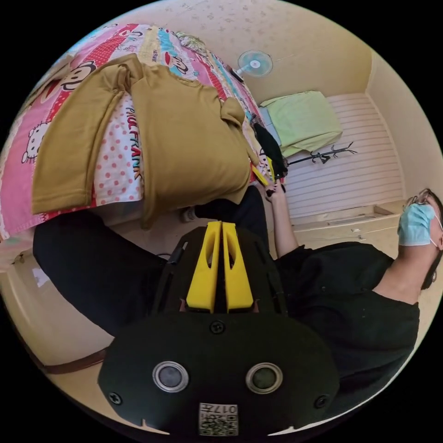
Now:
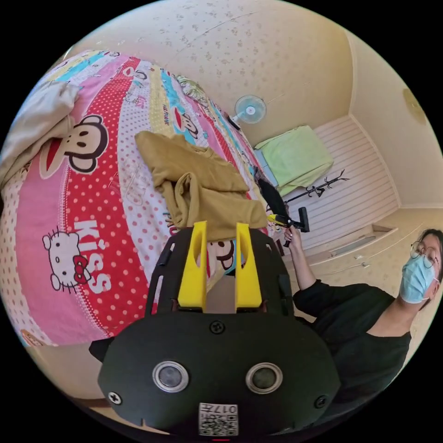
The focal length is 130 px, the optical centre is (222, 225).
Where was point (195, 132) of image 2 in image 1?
[184, 69]
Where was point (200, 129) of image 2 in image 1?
[192, 68]
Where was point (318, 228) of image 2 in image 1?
[317, 197]
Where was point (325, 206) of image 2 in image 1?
[329, 175]
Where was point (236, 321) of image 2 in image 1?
on the gripper
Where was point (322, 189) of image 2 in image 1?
[328, 157]
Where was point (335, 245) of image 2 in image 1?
[333, 217]
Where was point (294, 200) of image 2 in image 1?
[297, 163]
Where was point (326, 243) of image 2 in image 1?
[325, 214]
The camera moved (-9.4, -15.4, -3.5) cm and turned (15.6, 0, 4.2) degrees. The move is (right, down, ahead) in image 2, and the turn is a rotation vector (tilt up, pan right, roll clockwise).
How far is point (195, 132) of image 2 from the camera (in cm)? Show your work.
Match in image 1: (184, 69)
Lens distortion: too large to triangulate
Depth ≈ 52.9 cm
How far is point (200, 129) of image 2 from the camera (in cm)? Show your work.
Match in image 1: (192, 68)
Lens distortion: too large to triangulate
Depth ≈ 58.6 cm
